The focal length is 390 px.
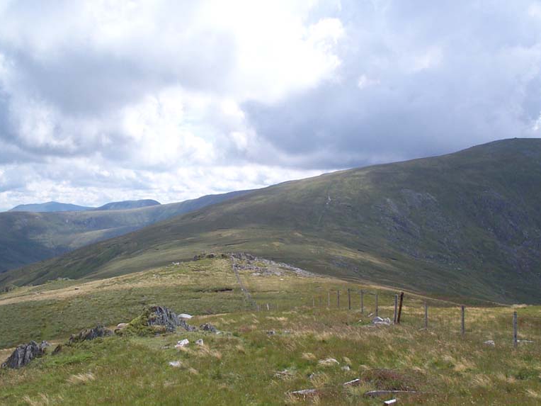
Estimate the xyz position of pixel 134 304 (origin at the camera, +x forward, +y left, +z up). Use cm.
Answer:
(5847, 2059, -1541)

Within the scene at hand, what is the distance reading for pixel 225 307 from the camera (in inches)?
2114

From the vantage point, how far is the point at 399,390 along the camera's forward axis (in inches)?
514

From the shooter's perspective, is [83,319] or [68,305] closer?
[83,319]

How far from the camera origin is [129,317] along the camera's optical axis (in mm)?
51560

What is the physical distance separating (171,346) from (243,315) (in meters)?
16.3

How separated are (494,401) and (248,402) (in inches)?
293

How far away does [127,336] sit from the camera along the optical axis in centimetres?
2423

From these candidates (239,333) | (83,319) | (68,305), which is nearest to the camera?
(239,333)

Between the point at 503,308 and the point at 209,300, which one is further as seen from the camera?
the point at 209,300

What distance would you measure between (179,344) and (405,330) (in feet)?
42.5

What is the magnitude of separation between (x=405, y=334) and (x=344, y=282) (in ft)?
195

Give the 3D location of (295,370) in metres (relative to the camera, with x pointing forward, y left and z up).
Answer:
(16.10, -1.02, -6.90)

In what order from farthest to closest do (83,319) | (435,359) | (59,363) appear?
(83,319) > (59,363) > (435,359)

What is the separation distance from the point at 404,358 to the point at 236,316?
22.9 m

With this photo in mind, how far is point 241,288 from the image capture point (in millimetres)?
67264

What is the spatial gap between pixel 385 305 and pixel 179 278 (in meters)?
42.4

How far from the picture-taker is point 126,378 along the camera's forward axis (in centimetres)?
1613

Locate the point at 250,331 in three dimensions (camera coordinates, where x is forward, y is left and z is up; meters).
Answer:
(24.78, 1.29, -8.21)

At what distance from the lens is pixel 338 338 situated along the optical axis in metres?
20.3

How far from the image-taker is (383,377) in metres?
14.0

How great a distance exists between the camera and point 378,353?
17500 mm
